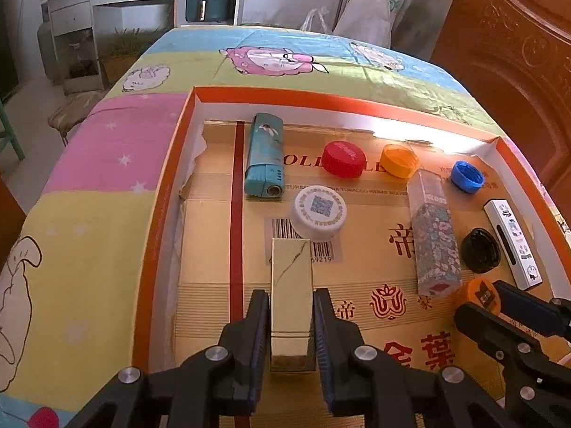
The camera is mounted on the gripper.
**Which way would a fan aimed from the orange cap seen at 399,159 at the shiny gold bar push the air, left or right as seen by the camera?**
left

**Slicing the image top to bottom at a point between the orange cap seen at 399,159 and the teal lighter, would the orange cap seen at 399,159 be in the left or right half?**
right

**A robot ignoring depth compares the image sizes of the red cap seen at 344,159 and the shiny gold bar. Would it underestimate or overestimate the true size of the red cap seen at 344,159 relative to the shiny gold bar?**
underestimate

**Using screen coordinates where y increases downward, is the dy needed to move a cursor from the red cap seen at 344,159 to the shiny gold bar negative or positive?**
positive

